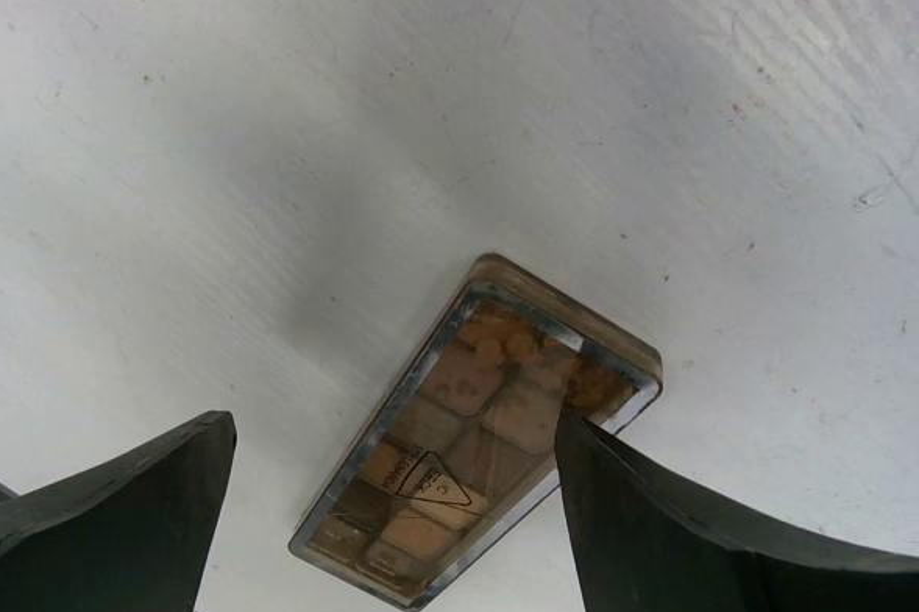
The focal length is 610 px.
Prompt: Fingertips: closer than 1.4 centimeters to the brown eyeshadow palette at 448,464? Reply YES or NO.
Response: NO

